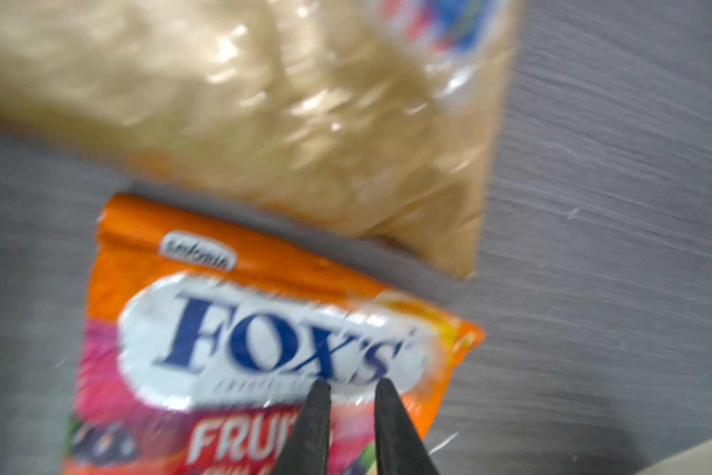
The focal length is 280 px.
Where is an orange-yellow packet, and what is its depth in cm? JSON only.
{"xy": [225, 317], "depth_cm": 8.0}
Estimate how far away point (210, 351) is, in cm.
8.0
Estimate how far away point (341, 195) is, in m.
0.065
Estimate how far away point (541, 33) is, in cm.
11.7
